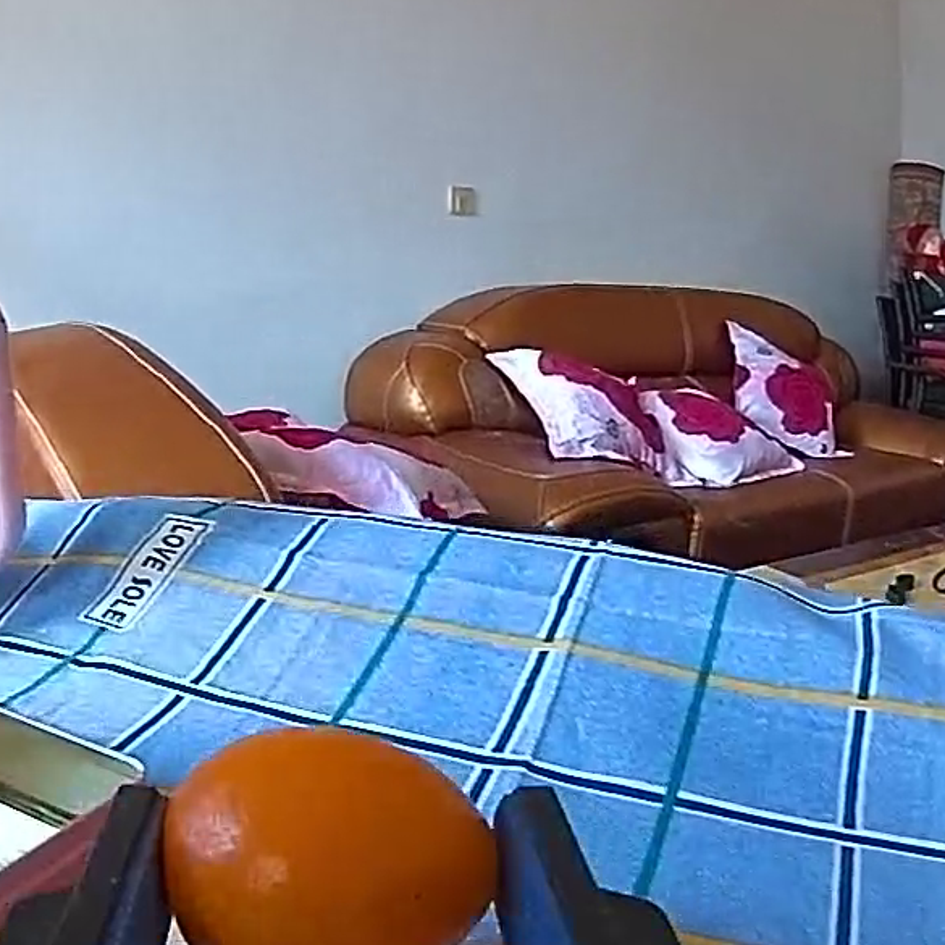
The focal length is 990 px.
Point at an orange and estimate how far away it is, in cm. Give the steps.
Pixel: (328, 860)
Opposite edges: (165, 865), (495, 865)
Size in the image = 495 - 165 = 330 px
True size ~ 3.8 cm
Depth = focal length * true size / size in the image = 990 * 3.8 / 330 = 11.4 cm
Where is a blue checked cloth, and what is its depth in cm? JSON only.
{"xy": [929, 831], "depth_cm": 34.0}
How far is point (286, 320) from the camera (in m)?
2.66
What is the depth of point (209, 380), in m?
2.60
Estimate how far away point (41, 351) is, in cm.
144.6
